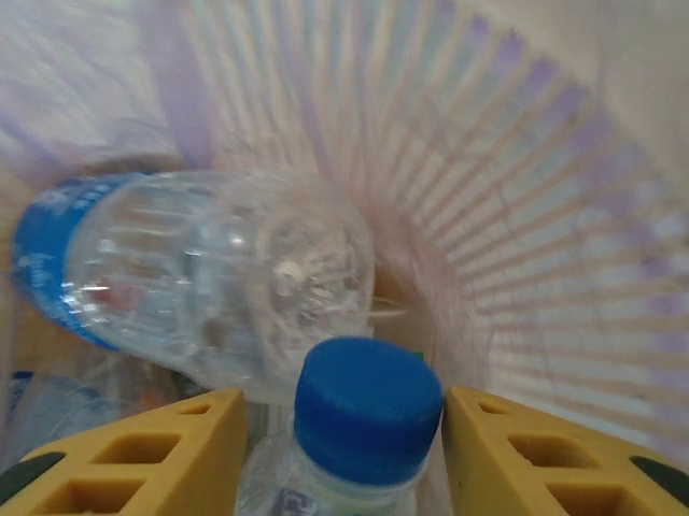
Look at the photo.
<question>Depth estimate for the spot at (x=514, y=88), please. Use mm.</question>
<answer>approx. 71mm</answer>
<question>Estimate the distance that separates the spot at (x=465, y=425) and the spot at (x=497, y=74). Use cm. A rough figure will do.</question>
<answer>approx. 6cm</answer>
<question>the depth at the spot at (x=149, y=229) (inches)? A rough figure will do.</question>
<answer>approx. 5in</answer>
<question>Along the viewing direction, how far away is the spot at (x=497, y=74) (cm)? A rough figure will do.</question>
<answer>approx. 7cm</answer>
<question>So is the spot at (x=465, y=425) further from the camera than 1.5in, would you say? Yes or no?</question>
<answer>yes</answer>
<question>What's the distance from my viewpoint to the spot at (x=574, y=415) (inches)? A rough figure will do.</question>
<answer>approx. 4in</answer>
